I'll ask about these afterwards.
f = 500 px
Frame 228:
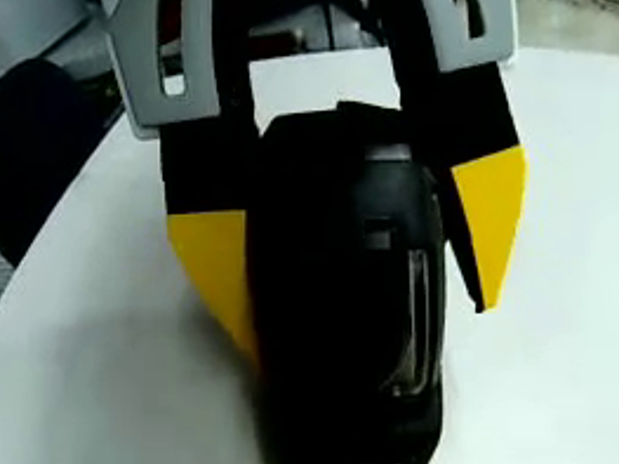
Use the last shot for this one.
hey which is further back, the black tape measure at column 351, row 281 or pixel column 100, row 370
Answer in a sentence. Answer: I think pixel column 100, row 370.
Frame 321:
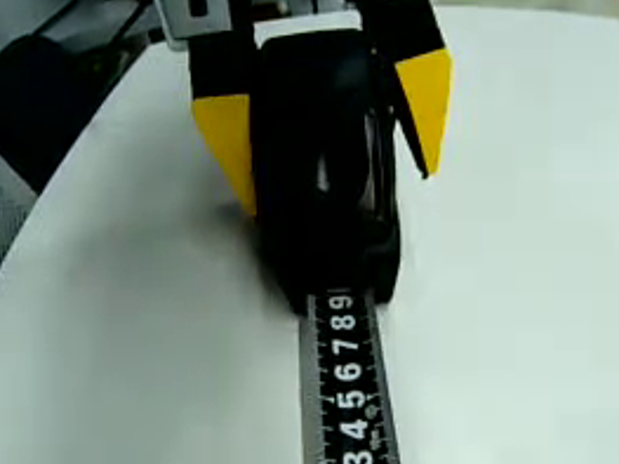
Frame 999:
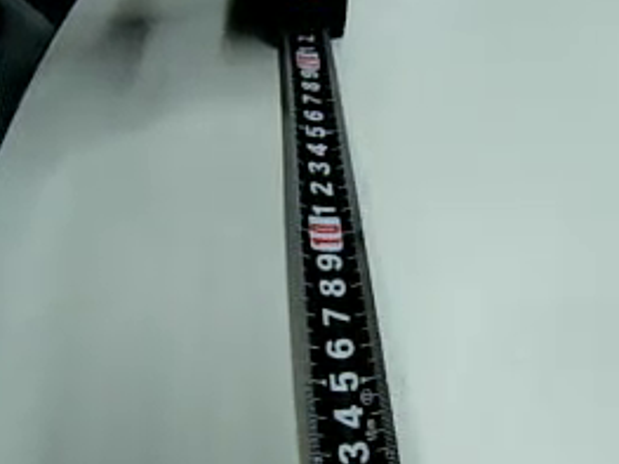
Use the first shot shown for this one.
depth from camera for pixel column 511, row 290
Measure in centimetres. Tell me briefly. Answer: About 18.6 centimetres.
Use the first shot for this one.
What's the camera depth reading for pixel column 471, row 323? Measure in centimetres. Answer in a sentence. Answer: Pixel column 471, row 323 sits about 17.7 centimetres away.
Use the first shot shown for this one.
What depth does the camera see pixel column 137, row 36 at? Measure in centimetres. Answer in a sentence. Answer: It's 11.2 centimetres away.
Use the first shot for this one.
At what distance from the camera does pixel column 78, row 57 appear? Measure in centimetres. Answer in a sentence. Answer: It's about 97.2 centimetres away.
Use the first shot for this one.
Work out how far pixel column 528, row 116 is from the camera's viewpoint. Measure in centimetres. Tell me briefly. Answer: 31.3 centimetres, roughly.
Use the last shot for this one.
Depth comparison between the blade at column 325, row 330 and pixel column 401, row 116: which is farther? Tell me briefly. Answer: Pixel column 401, row 116, I'd say.
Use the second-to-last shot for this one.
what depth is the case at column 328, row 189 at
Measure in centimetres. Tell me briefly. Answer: Around 16.4 centimetres.
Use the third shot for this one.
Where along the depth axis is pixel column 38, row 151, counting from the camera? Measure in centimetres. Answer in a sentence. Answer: Pixel column 38, row 151 sits about 23.3 centimetres away.
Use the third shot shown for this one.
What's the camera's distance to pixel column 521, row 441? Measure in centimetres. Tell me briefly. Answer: Depth: 12.4 centimetres.
